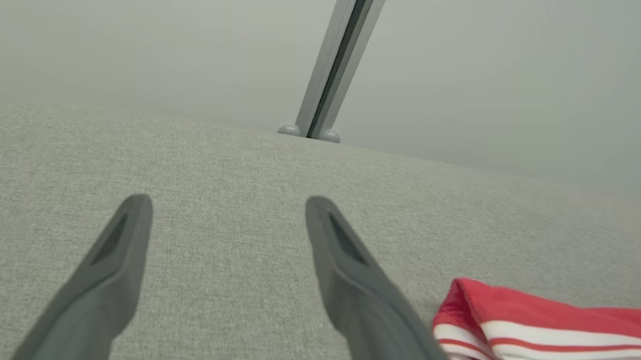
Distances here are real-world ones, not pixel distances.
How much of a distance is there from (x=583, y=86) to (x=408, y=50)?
0.35 m

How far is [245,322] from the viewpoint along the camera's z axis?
20.3cm

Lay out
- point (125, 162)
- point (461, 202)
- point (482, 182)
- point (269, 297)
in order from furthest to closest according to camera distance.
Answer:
1. point (482, 182)
2. point (461, 202)
3. point (125, 162)
4. point (269, 297)

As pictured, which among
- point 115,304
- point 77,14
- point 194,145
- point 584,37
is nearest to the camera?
point 115,304

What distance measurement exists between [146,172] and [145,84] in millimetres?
409

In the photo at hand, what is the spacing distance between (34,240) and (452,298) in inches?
9.14

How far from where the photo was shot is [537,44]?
754 millimetres

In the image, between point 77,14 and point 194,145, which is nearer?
point 194,145

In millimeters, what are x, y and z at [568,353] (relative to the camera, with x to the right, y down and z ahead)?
(127, 90, 233)

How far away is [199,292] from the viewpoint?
0.21 meters

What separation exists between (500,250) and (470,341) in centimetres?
12.9

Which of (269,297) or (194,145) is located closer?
(269,297)

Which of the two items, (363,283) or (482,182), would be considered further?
(482,182)

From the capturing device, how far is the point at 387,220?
32.1cm

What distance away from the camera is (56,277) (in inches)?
7.22

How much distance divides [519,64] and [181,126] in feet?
2.07

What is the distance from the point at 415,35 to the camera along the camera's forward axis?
0.70 m

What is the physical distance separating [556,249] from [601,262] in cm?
4.2

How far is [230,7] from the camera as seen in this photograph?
1.946 feet

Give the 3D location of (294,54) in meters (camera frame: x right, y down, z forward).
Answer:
(-0.041, -0.202, 0.659)

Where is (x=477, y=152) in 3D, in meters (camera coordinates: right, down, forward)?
(0.300, -0.054, 0.865)

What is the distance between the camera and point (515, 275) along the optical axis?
1.029 ft

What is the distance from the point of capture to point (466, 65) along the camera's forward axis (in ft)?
2.46
